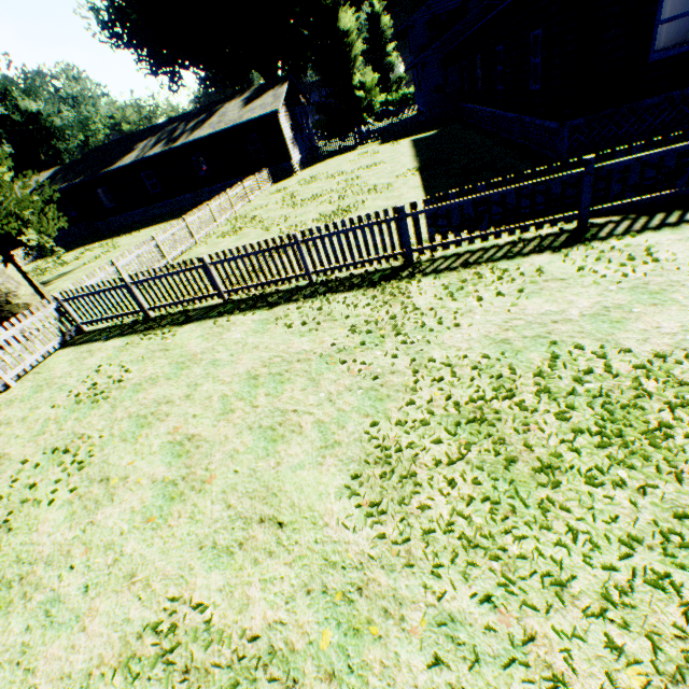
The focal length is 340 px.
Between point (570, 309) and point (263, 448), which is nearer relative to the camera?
point (263, 448)

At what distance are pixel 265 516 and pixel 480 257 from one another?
20.4ft

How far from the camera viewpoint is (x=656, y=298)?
477cm

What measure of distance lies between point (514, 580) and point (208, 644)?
100 inches

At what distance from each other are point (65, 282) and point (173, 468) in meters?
18.8

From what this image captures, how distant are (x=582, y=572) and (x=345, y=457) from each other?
2.35 metres

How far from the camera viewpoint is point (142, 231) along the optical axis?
85.3ft

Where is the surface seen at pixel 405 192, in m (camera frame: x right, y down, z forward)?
(2.39, -5.98, 13.52)

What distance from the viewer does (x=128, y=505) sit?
4395mm

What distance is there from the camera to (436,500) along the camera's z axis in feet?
11.0

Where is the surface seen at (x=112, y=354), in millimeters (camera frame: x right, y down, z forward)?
(-5724, 252, 8500)

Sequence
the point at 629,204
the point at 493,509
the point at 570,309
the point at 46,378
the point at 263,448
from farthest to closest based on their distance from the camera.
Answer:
the point at 46,378
the point at 629,204
the point at 570,309
the point at 263,448
the point at 493,509

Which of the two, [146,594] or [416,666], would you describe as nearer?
[416,666]

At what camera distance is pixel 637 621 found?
2.31m

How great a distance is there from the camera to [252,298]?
873 centimetres

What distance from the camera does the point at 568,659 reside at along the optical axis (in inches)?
89.0

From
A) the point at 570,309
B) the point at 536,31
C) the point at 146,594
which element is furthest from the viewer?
the point at 536,31

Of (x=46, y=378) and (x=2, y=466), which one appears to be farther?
(x=46, y=378)

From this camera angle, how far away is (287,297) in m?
8.34

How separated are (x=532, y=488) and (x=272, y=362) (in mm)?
4373

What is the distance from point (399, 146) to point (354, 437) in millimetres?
25577

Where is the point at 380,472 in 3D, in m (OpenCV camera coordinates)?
(0.40, 1.40, 3.77)

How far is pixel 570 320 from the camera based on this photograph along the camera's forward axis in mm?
4902
